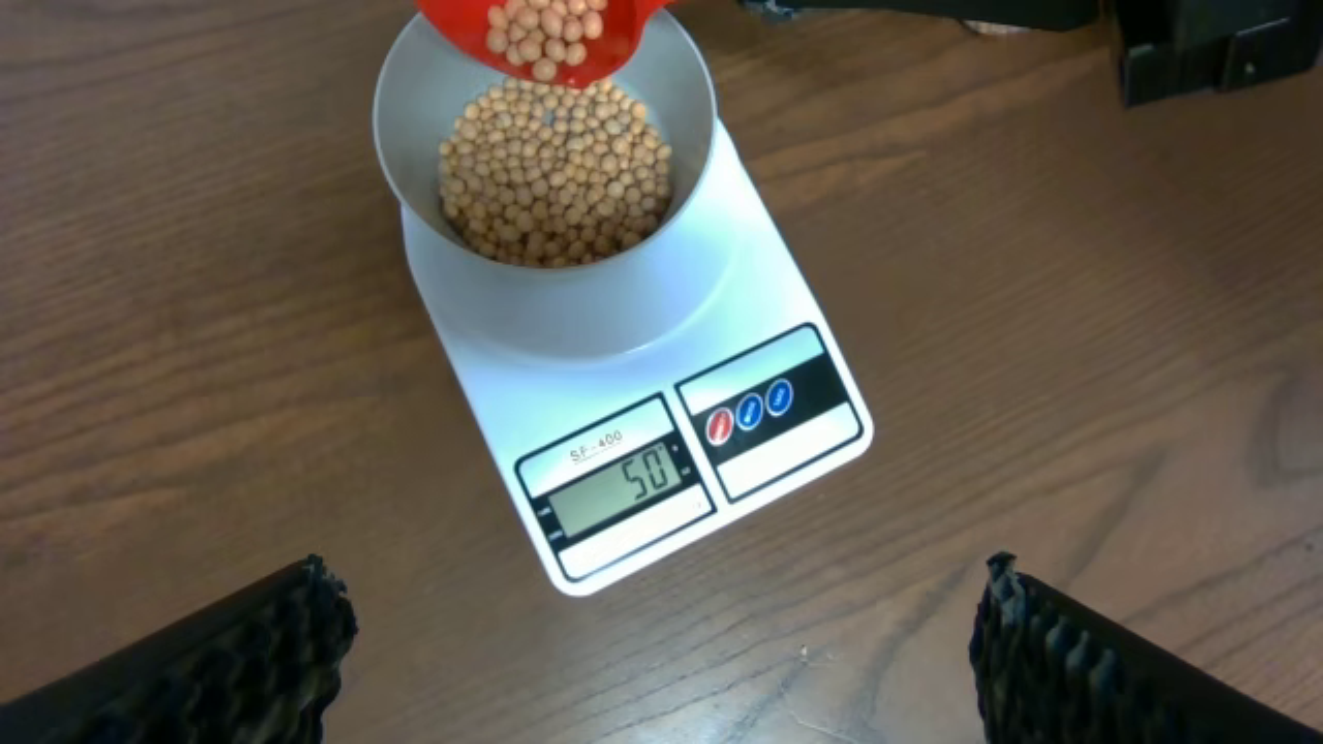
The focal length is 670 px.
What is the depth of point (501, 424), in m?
0.274
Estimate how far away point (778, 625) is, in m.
0.290
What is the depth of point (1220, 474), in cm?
32.0
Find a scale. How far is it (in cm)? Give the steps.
Location: (668, 406)
Opposite edges: (455, 371), (773, 227)
Span in pixels = √((773 - 455)² + (371 - 227)²) = 349 px
True span ≈ 15.1 cm
Depth = focal length · true span / span in pixels = 670 · 15.1 / 349 = 29.0 cm
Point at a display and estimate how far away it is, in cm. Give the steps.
Location: (635, 478)
Opposite edges: (557, 515), (672, 462)
Span in pixels = √((672 - 557)² + (515 - 462)²) = 127 px
True span ≈ 5.2 cm
Depth = focal length · true span / span in pixels = 670 · 5.2 / 127 = 27.4 cm
